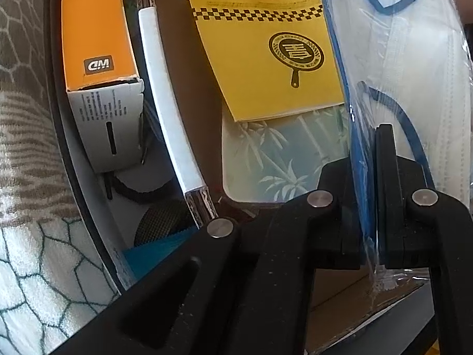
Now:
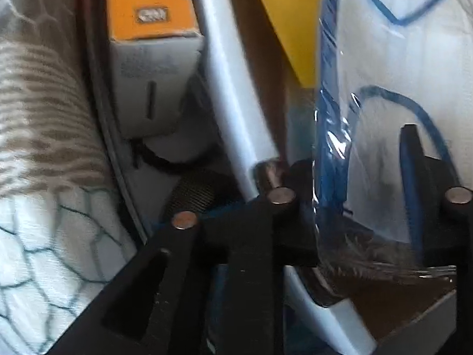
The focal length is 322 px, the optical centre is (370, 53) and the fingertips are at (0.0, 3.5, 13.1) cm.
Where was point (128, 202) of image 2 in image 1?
[103, 230]
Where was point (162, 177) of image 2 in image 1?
[134, 206]
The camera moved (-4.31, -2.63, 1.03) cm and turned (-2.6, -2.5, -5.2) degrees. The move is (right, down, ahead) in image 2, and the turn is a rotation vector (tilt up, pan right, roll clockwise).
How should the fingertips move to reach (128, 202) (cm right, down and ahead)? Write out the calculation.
In image 1: (103, 230)
Lens distortion: too large to triangulate
Depth by eye ≈ 13.9 cm
Right of the camera ≈ -14.8 cm
Down from the camera ≈ 9.1 cm
Offset = (right, down, depth) - fingertips = (-14.8, 9.1, 13.9) - (0.0, 3.5, 13.1) = (-14.8, 5.6, 0.8) cm
Between the fingers? no
